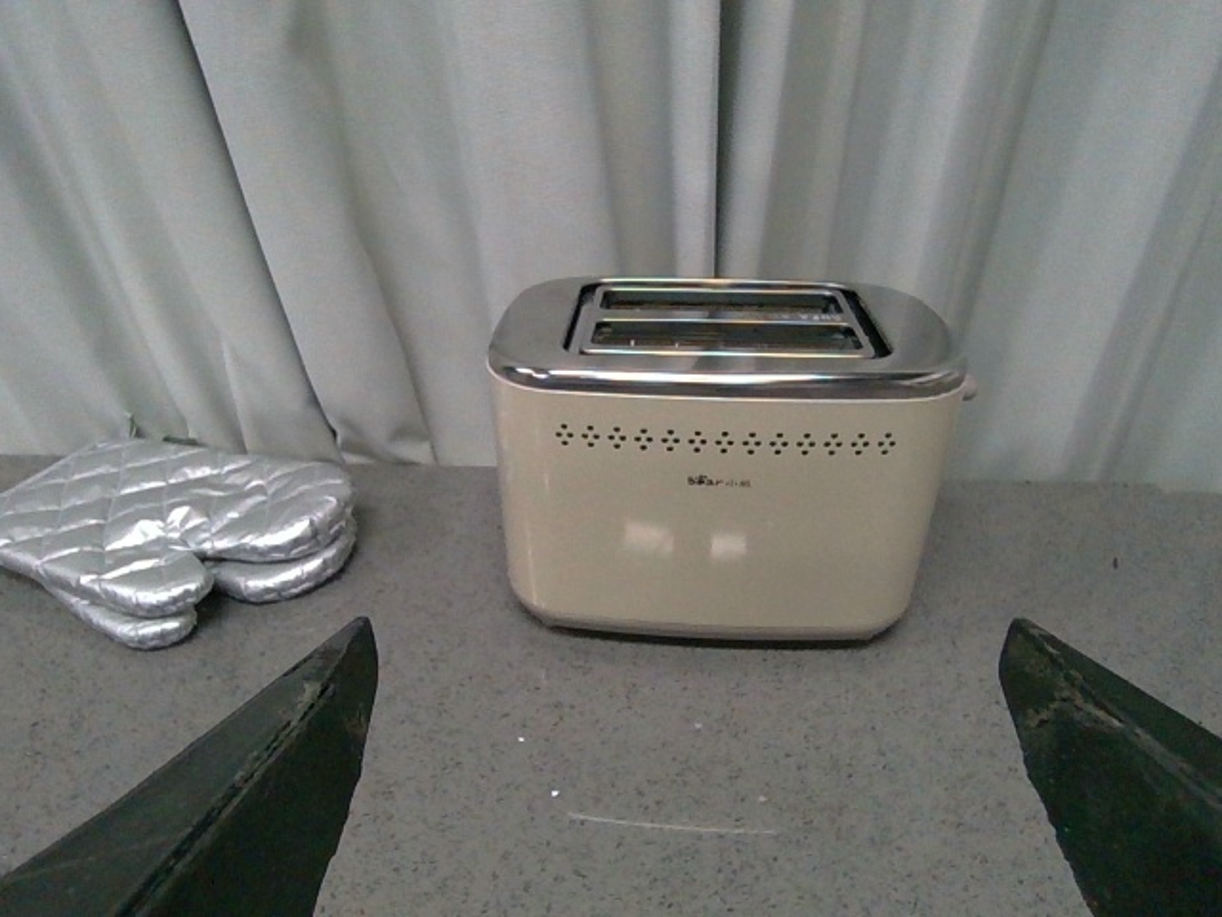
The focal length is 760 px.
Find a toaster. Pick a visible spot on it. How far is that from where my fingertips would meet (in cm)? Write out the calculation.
Where the fingertips would meet: at (672, 638), depth ≈ 10.0 cm
Toaster: at (722, 447), depth ≈ 38.4 cm
Forward = object depth - fingertip depth = 38.4 - 10.0 = 28.4 cm
Right of the fingertips ≈ 4.8 cm
Down from the fingertips ≈ -3.2 cm
Total distance = √(forward² + right² + down²) = √(28.4² + 4.8² + (-3.2)²) = 29.0 cm
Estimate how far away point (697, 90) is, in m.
0.486
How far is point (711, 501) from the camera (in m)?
0.401
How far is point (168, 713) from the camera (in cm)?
42.9
